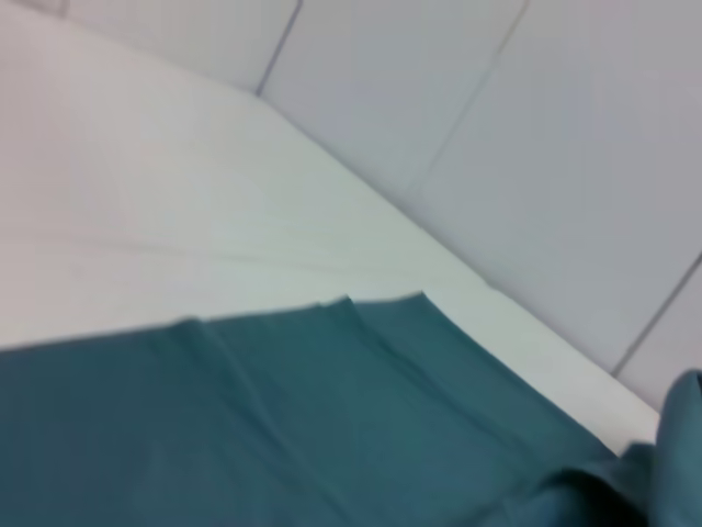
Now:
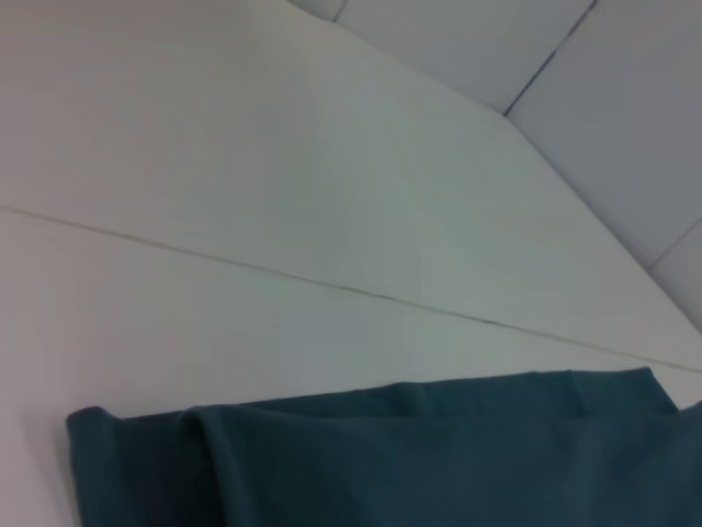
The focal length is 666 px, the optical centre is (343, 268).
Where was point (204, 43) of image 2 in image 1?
out of view
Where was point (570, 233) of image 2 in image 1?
[332, 189]
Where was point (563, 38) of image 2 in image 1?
[294, 21]
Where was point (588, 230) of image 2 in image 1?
[348, 186]
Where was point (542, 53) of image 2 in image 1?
[279, 36]
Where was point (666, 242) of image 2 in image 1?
[414, 185]
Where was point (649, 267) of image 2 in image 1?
[406, 209]
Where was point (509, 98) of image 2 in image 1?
[259, 82]
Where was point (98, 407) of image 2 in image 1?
out of view
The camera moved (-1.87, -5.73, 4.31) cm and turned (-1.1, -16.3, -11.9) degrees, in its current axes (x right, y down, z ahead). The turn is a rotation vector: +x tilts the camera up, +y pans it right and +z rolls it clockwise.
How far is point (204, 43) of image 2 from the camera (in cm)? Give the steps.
Match in image 1: out of view, so can't triangulate
Depth ~ 61.8 cm
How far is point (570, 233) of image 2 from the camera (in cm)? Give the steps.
Match in image 1: (332, 189)
Lens distortion: small
Corrected for the turn = (332, 189) rotated by (1.1, 16.3, 11.9) degrees = (544, 192)
Parallax in y = 192 - 233 = -41 px
Pixels from centre = 192 - 268 = -76 px
Depth = (focal length * move down - pixels from centre * move ahead) / parallax = (666 * (-5.73) - (-76) * 4.31) / (-41) = (-3816.18 - (-327.56)) / (-41) = -3488.62 / (-41) = 85.1 cm
